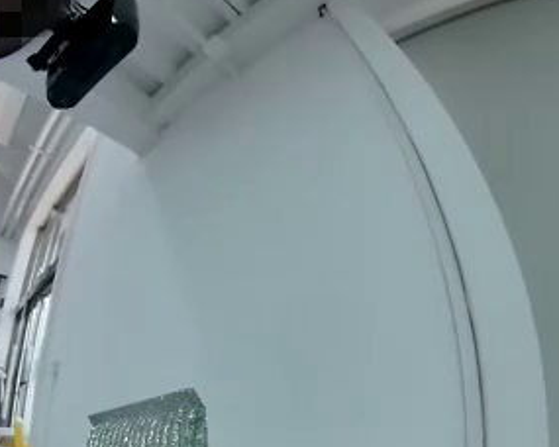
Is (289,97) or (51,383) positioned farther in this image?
(51,383)

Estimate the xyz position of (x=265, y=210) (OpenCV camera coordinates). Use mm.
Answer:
(-37, -35, 851)

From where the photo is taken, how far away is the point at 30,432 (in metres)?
1.12

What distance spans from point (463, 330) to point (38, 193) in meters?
5.61

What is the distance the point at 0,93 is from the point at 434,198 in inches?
196.58

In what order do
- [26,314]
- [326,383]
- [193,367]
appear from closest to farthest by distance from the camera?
1. [326,383]
2. [193,367]
3. [26,314]

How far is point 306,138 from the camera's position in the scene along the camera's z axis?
902mm

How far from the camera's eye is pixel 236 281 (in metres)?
0.78

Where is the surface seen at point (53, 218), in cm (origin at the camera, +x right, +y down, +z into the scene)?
(-355.3, -32.6, 405.3)

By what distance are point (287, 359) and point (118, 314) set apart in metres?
0.82

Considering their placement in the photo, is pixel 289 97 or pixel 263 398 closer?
pixel 263 398

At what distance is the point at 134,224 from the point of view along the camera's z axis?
1304 millimetres

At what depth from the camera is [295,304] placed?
656mm

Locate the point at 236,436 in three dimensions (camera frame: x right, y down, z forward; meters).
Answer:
(-0.073, 0.464, 0.542)

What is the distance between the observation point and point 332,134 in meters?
0.85

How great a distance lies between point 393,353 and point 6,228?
251.66 inches

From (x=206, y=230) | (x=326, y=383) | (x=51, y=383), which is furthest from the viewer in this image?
(x=51, y=383)

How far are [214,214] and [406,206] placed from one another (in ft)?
1.86

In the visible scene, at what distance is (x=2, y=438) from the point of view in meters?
1.12

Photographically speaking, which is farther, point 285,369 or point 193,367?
point 193,367

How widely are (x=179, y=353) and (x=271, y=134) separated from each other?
0.74 meters

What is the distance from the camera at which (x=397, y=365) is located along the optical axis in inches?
19.12

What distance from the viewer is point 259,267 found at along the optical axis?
763 millimetres
